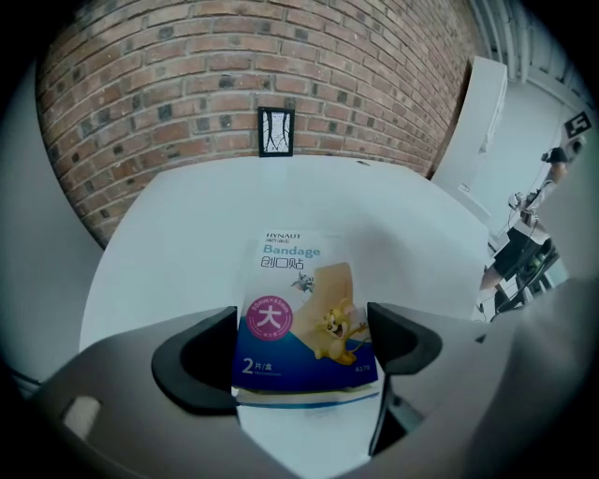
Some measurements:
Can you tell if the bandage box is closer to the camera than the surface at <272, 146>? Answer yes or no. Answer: yes
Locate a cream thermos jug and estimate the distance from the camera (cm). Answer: The camera can't see the cream thermos jug from here.
